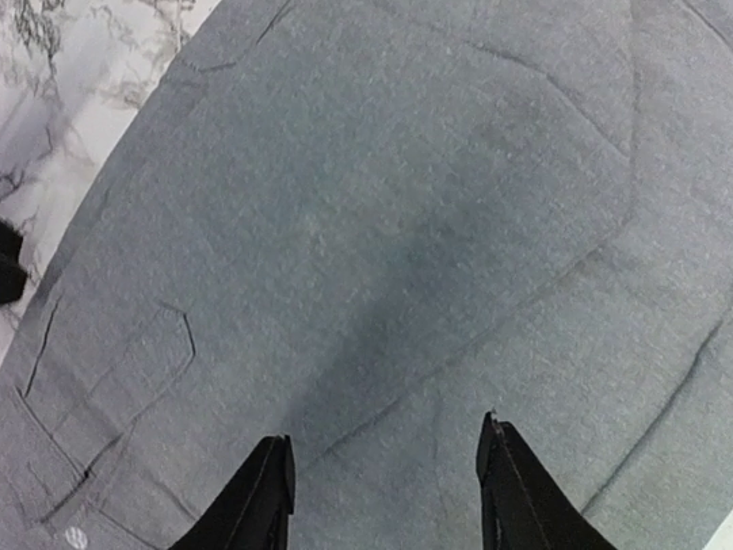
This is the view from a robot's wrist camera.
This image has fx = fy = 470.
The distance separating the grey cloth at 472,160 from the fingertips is 12.0 cm.
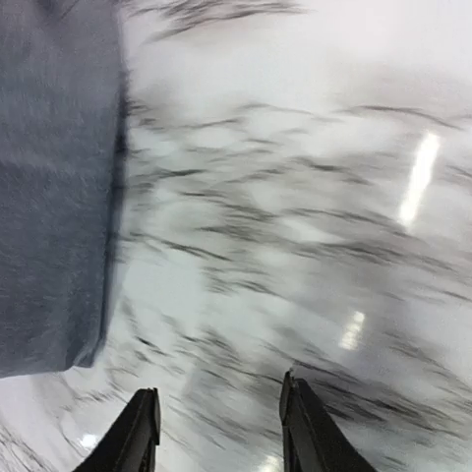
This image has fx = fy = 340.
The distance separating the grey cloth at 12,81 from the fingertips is 13.0 cm.
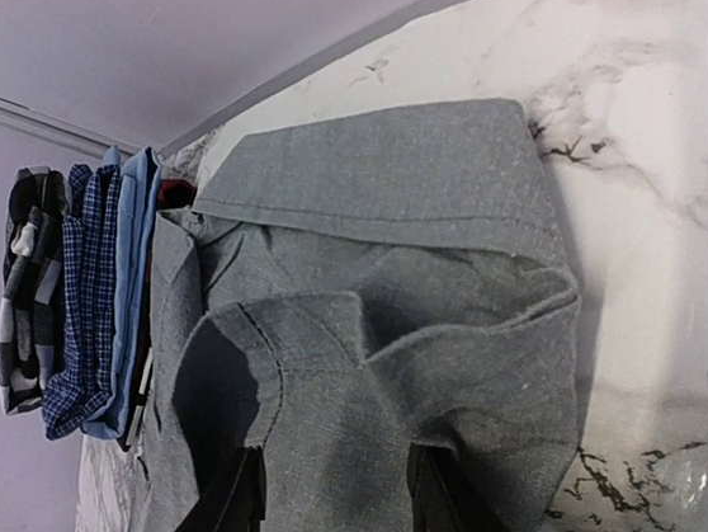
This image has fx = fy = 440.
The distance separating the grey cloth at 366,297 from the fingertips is 4.6 cm.
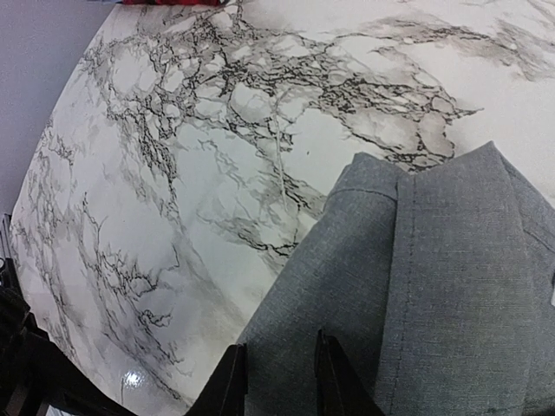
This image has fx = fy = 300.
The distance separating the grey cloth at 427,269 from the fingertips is 5.9 cm.
